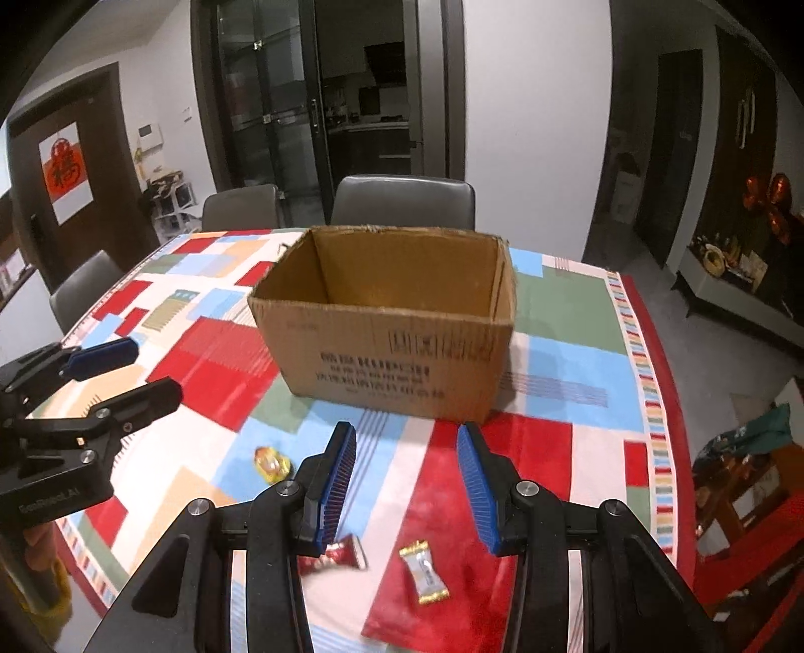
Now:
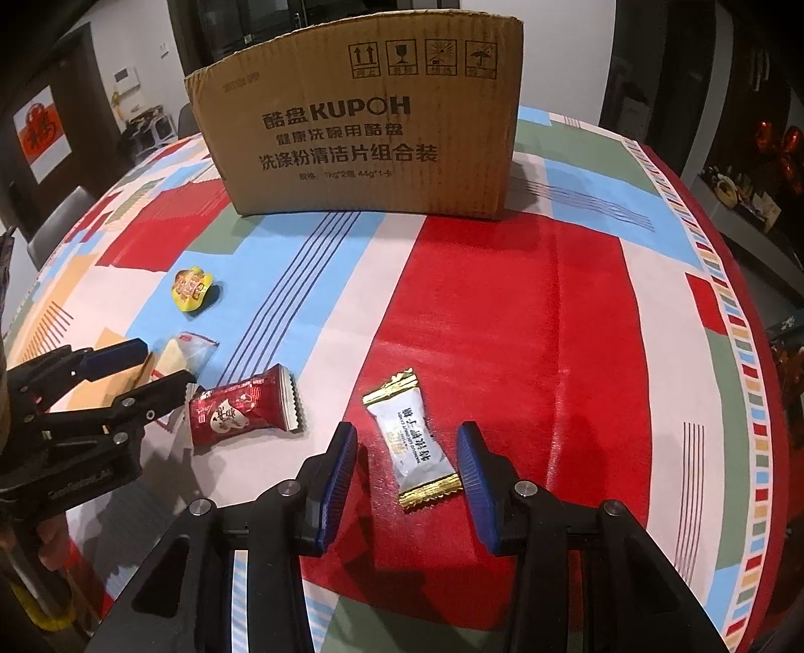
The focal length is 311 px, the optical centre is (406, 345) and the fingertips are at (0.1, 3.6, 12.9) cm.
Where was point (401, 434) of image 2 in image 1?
[420, 571]
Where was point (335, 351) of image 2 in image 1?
[381, 524]
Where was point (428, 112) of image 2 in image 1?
[441, 376]
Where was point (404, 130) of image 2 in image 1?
[424, 383]
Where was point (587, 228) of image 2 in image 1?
[549, 420]
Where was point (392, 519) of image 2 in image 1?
[413, 611]
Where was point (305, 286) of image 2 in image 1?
[358, 476]
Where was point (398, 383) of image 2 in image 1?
[419, 546]
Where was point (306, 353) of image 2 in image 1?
[364, 524]
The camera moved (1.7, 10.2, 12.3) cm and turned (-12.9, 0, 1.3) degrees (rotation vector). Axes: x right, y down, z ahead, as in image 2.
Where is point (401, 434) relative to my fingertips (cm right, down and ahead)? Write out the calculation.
In image 1: (420, 571)
Lens distortion: too large to triangulate
Estimated depth ≈ 12.4 cm
Right of the camera = (x - centre x) * depth / focal length = (401 - 406) * 12.4 / 311 = -0.2 cm
Down from the camera = (y - centre y) * depth / focal length = (434 - 345) * 12.4 / 311 = 3.5 cm
Offset = (right, down, depth) - fingertips = (-0.2, 3.5, 12.4) - (0.1, 3.6, 12.9) = (-0.3, -0.1, -0.5) cm
Between the fingers? yes
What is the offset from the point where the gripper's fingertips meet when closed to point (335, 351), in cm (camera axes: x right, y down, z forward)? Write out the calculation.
In image 1: (381, 524)
Lens distortion: too large to triangulate
Estimated depth ≈ 15.9 cm
Right of the camera = (x - centre x) * depth / focal length = (335 - 406) * 15.9 / 311 = -3.6 cm
Down from the camera = (y - centre y) * depth / focal length = (351 - 345) * 15.9 / 311 = 0.3 cm
Offset = (right, down, depth) - fingertips = (-3.6, 0.3, 15.9) - (0.1, 3.6, 12.9) = (-3.7, -3.3, 3.0) cm
Between the fingers? no
